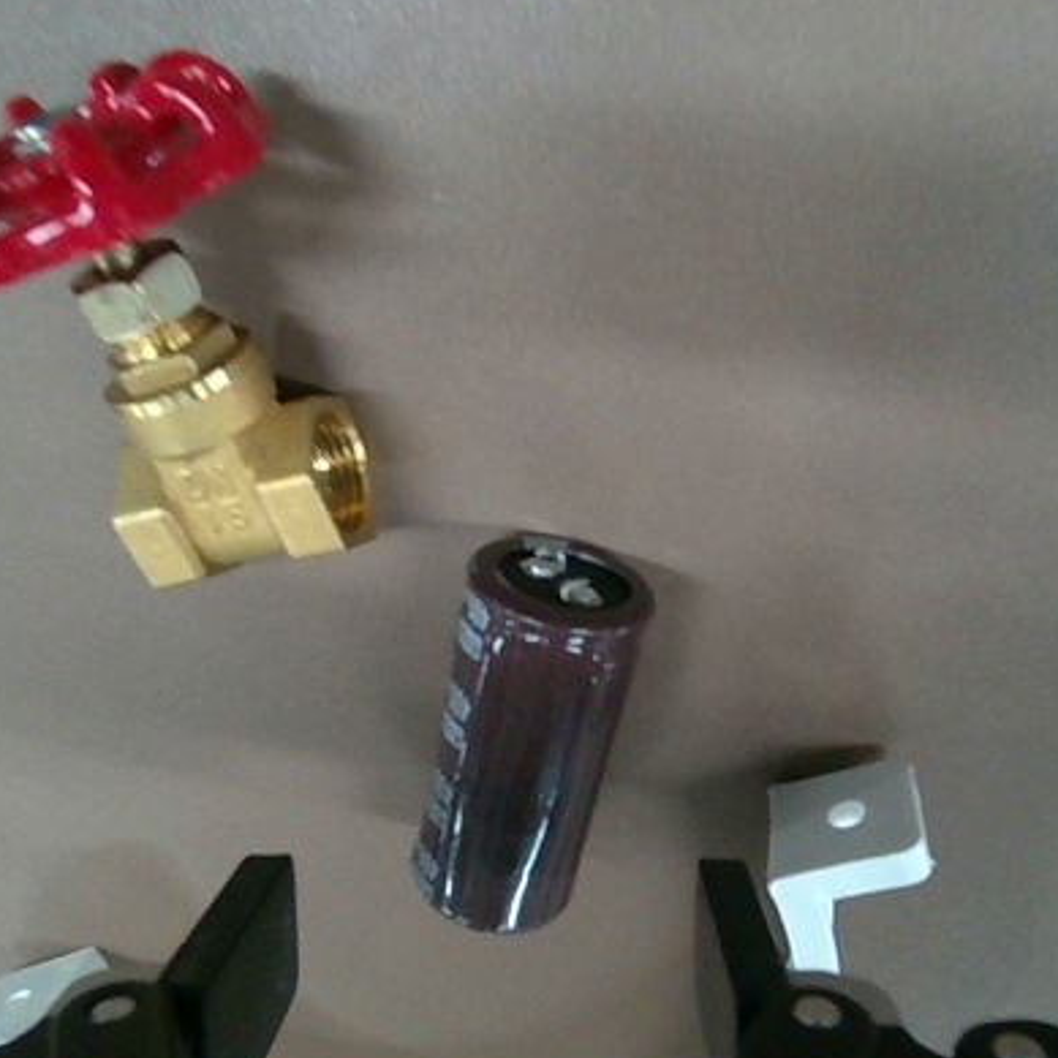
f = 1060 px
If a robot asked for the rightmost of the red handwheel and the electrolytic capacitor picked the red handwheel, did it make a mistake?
Yes
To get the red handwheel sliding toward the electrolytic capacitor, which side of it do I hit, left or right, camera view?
Left
